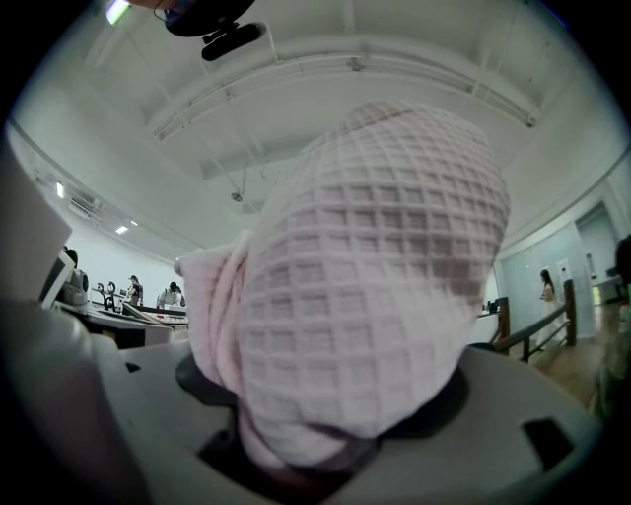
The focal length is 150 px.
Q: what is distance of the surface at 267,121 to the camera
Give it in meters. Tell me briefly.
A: Roughly 1.62 m from the viewpoint.
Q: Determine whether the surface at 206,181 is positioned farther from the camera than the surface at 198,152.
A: yes
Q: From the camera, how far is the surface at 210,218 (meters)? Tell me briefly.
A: Maybe 2.68 m.
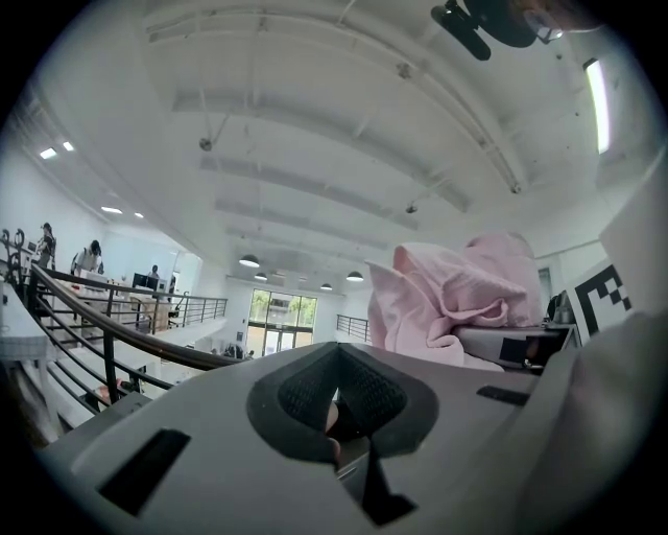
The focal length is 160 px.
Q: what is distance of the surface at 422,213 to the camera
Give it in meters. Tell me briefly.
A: Roughly 3.46 m from the viewpoint.
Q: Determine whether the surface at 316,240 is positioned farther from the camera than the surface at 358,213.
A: yes
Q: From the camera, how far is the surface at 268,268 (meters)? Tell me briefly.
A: Maybe 6.40 m.
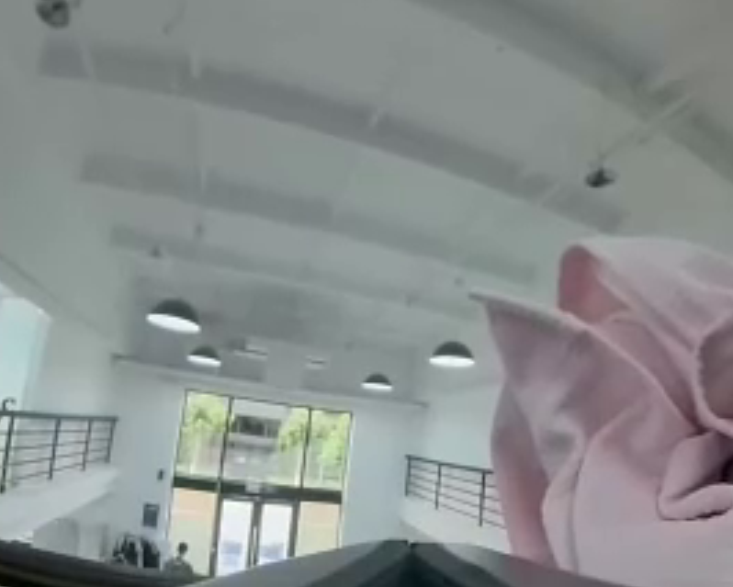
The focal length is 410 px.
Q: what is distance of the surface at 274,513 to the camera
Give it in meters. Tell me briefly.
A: Roughly 6.30 m from the viewpoint.
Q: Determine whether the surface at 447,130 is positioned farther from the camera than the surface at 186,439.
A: no
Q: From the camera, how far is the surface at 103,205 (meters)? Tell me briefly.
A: Maybe 4.42 m.
